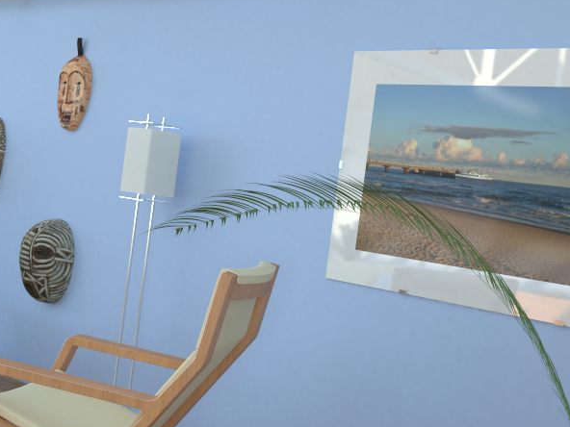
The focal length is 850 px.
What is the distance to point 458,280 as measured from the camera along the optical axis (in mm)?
3072

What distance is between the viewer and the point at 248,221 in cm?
383

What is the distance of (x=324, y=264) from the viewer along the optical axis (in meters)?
3.51

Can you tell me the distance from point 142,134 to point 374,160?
3.88 ft

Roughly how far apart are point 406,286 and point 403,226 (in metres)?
0.23

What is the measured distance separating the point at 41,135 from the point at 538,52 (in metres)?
3.07

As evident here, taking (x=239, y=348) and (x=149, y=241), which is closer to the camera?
(x=239, y=348)

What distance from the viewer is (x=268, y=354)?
3692mm

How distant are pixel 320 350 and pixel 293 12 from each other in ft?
4.81

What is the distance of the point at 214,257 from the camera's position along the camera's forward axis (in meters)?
3.96

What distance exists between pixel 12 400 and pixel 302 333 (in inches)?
46.9

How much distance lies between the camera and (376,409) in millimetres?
3288

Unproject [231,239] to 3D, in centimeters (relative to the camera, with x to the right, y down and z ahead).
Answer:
(-24, 12, 389)

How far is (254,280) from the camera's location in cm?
272

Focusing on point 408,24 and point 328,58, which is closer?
point 408,24

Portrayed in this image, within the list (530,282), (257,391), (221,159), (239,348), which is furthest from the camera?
(221,159)

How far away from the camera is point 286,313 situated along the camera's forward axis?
3639 millimetres

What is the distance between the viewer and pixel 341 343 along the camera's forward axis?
135 inches

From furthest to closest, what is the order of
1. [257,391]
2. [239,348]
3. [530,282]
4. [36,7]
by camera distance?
1. [36,7]
2. [257,391]
3. [239,348]
4. [530,282]

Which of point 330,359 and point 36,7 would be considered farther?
point 36,7

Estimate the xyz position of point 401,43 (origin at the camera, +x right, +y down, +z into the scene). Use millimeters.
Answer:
(460, -669, 3328)

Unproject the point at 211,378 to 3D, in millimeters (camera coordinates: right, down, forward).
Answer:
(-265, 600, 3141)

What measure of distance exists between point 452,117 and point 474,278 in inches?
23.8
